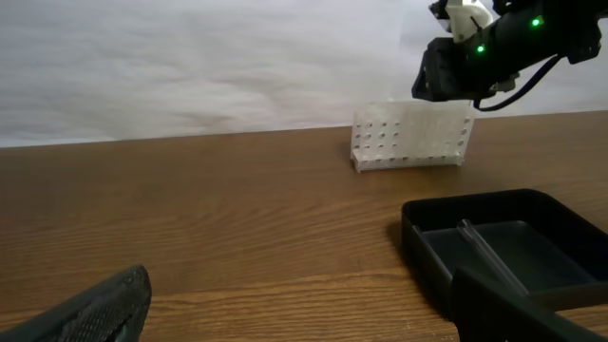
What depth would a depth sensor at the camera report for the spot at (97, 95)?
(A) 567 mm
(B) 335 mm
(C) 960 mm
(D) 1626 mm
(A) 567 mm
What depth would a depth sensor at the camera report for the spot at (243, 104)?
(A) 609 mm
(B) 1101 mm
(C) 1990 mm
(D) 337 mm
(A) 609 mm
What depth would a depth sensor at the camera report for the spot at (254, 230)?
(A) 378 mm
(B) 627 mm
(A) 378 mm
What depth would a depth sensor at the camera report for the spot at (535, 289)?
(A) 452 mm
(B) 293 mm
(B) 293 mm
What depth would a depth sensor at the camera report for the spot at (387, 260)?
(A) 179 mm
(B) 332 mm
(B) 332 mm
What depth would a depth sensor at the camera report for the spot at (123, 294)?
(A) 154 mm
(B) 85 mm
(B) 85 mm
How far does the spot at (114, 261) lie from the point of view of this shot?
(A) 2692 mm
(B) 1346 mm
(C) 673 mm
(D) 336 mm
(D) 336 mm
